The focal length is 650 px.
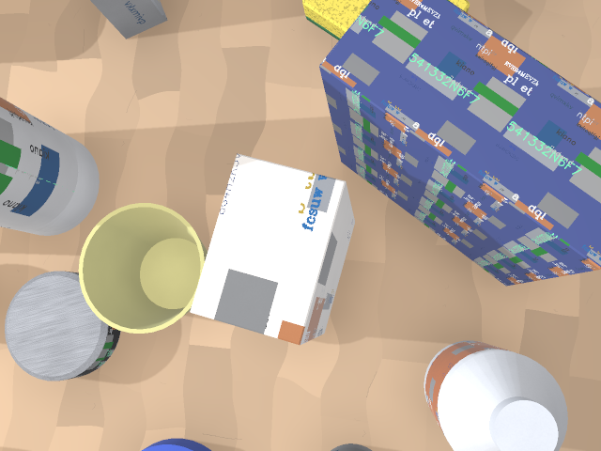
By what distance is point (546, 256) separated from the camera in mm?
334

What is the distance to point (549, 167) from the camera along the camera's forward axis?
11.67 inches

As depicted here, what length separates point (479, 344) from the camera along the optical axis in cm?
44.1

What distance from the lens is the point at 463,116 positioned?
30.4cm

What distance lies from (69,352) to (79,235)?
0.102 m

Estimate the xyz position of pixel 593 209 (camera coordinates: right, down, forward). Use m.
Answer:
(0.132, -0.007, 0.292)

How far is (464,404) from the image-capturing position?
0.353 metres

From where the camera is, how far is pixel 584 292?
490 mm

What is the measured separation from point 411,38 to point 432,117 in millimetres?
41

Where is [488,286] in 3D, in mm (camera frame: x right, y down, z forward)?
(145, 47, 499)

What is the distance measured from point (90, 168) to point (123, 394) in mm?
186

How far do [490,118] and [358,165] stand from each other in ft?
0.615

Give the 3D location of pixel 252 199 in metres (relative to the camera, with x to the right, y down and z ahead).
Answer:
(-0.027, -0.014, 0.355)

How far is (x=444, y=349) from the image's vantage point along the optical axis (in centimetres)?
48.2

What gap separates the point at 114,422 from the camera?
1.701ft

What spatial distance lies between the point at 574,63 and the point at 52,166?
1.340 ft

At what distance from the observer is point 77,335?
1.624 feet
